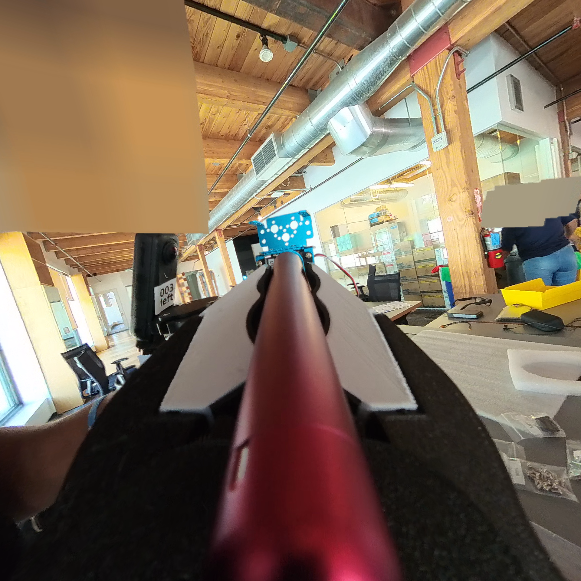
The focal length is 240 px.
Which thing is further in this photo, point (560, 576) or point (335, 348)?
point (335, 348)

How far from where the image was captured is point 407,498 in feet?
0.145

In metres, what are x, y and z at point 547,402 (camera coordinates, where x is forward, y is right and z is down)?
(0.350, 0.368, 0.160)

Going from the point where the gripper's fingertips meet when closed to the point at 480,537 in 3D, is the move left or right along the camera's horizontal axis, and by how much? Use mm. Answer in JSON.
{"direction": "right", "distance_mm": 32}

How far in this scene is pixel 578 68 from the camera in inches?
167.94

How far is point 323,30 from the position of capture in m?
1.705

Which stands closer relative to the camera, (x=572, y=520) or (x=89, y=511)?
(x=89, y=511)

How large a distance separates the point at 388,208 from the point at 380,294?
8.050 feet

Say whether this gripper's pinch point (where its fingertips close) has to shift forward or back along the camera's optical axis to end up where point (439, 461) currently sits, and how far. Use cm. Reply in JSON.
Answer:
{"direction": "back", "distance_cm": 10.0}

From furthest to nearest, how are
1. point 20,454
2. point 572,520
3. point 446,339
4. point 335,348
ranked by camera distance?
point 446,339 → point 20,454 → point 572,520 → point 335,348

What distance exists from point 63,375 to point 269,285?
5.159 meters

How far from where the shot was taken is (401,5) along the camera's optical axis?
2225 mm

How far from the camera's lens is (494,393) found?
0.391 m

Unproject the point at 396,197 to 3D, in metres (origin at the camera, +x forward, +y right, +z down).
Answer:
(4.345, 1.885, -1.653)

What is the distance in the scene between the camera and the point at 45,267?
4164mm

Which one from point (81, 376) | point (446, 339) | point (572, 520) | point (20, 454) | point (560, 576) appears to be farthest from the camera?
point (81, 376)

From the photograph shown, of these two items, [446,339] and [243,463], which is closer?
[243,463]

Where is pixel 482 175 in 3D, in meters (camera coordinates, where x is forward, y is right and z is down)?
(3.207, 2.526, -1.515)

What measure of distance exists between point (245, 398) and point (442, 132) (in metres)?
2.863

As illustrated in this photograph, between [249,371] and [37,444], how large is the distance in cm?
33.5

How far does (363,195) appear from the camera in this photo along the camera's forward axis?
4.819 meters

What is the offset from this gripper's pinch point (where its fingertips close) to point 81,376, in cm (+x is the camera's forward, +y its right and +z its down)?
(285.5, -257.7, 107.3)

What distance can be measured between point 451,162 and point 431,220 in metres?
1.934

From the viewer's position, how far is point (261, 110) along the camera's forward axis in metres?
2.830

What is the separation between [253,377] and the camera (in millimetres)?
64

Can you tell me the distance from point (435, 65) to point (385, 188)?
2.384 meters

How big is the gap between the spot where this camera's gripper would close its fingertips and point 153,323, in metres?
0.172
